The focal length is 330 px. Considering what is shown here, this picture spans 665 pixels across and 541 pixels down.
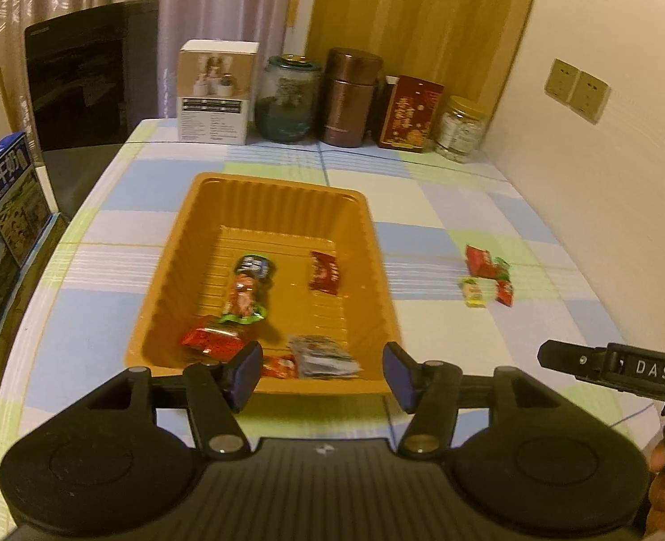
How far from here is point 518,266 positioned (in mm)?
479

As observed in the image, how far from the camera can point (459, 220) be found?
53.3 centimetres

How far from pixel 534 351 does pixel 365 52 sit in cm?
60.2

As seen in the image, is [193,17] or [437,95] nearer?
[437,95]

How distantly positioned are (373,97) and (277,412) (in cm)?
58.5

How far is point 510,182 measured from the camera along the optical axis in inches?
27.98

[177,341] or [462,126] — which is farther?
[462,126]

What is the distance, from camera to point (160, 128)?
575mm

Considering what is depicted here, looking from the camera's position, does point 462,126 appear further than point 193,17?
No

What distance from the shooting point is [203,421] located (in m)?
0.07

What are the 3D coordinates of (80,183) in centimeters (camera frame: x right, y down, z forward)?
(-71.5, -24.7, 72.7)

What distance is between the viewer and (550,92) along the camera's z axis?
1.755ft

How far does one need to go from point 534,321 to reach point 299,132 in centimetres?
52.1

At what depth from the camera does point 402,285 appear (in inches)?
15.73

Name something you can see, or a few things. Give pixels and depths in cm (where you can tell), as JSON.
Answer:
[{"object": "clear jar", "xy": [461, 129]}, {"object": "orange tray", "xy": [380, 271], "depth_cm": 32.3}, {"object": "white box", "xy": [218, 91], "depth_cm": 48.9}, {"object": "dark chair", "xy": [84, 91], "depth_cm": 55.1}, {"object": "brown canister", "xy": [350, 97], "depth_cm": 57.3}, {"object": "long green-ended packet", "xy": [246, 290], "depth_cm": 30.1}]

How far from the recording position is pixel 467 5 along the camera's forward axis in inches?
20.37

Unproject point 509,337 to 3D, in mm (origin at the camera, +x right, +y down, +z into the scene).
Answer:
(222, 84, 369)

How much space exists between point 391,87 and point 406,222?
0.30m
